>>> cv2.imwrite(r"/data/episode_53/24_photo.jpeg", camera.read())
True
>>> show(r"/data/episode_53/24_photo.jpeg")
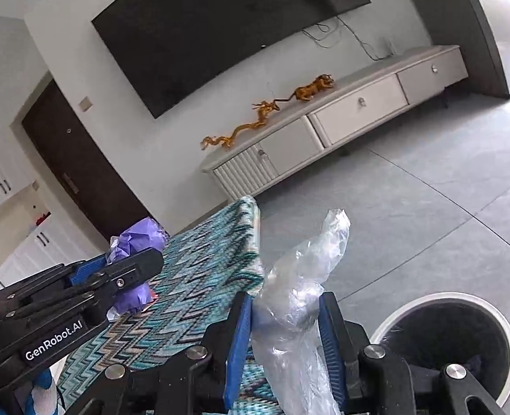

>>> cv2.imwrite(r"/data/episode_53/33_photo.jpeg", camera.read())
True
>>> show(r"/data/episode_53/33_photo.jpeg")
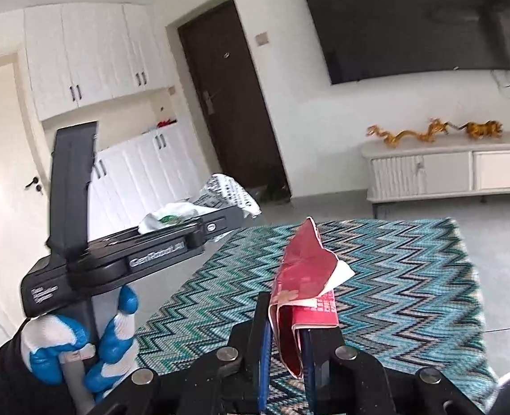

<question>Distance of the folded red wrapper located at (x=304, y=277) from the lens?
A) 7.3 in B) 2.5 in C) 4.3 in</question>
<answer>C</answer>
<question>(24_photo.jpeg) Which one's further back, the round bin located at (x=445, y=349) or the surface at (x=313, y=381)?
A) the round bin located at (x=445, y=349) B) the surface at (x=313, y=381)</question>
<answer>A</answer>
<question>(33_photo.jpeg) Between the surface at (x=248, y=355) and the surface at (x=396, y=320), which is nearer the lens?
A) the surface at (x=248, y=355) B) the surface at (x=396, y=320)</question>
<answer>A</answer>
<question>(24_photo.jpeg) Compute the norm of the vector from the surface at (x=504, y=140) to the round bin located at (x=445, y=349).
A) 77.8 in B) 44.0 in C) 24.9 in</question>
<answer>B</answer>
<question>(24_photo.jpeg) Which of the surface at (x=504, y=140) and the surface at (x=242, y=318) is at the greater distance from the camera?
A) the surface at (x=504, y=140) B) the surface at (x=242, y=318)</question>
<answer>A</answer>
